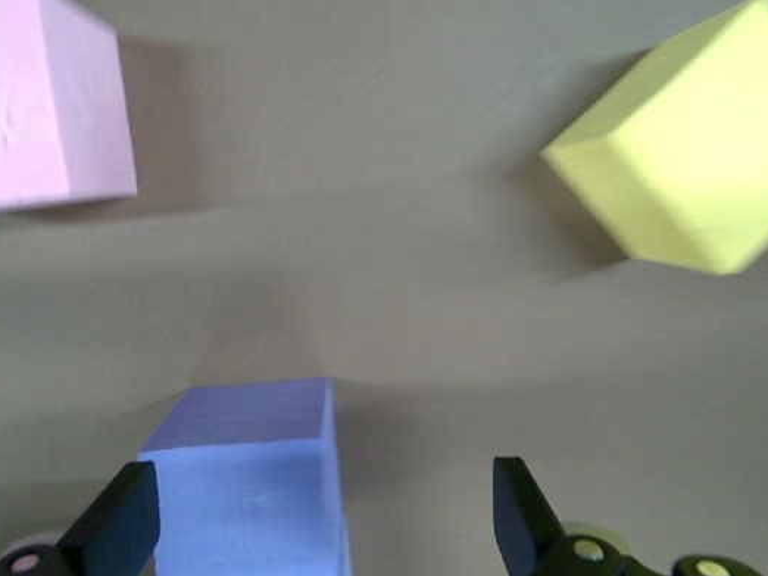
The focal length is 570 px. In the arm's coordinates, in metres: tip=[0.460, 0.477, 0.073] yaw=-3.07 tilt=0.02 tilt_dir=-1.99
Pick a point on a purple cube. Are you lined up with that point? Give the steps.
Purple cube: pixel (250, 504)
Spot straight below the gripper: (328, 454)
Offset right in the image ≈ -0.023 m
Offset up in the image ≈ -0.014 m
Image right, in the arm's axes = (cos(yaw), sin(yaw)) = (cos(-3.07), sin(-3.07)) = (-0.997, -0.072)
Image up, in the arm's axes = (-sin(yaw), cos(yaw)) = (0.072, -0.997)
Move = offset right × image right + offset up × image up = -0.023 × (-0.997, -0.072) + (-0.014) × (0.072, -0.997) = (0.022, 0.016) m
Goal = tip + move = (0.460, 0.477) + (0.022, 0.016) = (0.482, 0.493) m
Length of the move = √(0.022² + 0.016²) = 0.027 m
Lined up (within 0.02 m)? 0.027 ≥ 0.02, so no
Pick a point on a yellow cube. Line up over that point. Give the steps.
Yellow cube: pixel (699, 136)
Spot straight below the gripper: (328, 454)
Offset right in the image ≈ 0.114 m
Offset up in the image ≈ 0.096 m
Image right, in the arm's axes = (cos(yaw), sin(yaw)) = (cos(-3.07), sin(-3.07)) = (-0.997, -0.072)
Image up, in the arm's axes = (-sin(yaw), cos(yaw)) = (0.072, -0.997)
Move = offset right × image right + offset up × image up = 0.114 × (-0.997, -0.072) + 0.096 × (0.072, -0.997) = (-0.107, -0.104) m
Goal = tip + move = (0.460, 0.477) + (-0.107, -0.104) = (0.353, 0.373) m
Length of the move = √((-0.107)² + (-0.104)²) = 0.149 m
Lined up to begin with (within 0.02 m)? 0.149 ≥ 0.02, so no
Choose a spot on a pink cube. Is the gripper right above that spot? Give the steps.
Pink cube: pixel (0, 97)
Spot straight below the gripper: (328, 454)
Offset right in the image ≈ -0.094 m
Offset up in the image ≈ 0.108 m
Image right, in the arm's axes = (cos(yaw), sin(yaw)) = (cos(-3.07), sin(-3.07)) = (-0.997, -0.072)
Image up, in the arm's axes = (-sin(yaw), cos(yaw)) = (0.072, -0.997)
Move = offset right × image right + offset up × image up = -0.094 × (-0.997, -0.072) + 0.108 × (0.072, -0.997) = (0.101, -0.101) m
Goal = tip + move = (0.460, 0.477) + (0.101, -0.101) = (0.561, 0.376) m
Length of the move = √(0.101² + (-0.101)²) = 0.143 m
Lined up (within 0.02 m)? 0.143 ≥ 0.02, so no
